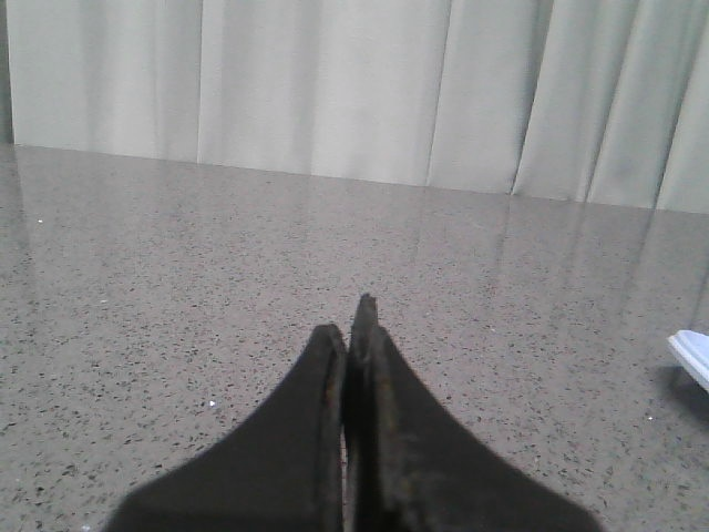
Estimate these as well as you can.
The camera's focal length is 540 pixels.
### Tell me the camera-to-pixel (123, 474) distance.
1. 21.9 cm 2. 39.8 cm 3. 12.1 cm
1.

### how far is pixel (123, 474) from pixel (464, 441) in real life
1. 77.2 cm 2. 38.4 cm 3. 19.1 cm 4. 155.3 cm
3.

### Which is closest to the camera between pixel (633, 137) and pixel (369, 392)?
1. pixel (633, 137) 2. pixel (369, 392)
2.

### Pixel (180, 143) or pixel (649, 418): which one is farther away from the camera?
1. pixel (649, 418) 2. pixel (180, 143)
2.

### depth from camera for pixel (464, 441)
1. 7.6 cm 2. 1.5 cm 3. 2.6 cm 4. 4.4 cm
1.

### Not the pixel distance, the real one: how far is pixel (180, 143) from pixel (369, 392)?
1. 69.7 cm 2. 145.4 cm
1.

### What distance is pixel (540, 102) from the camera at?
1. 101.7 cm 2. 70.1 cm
2.

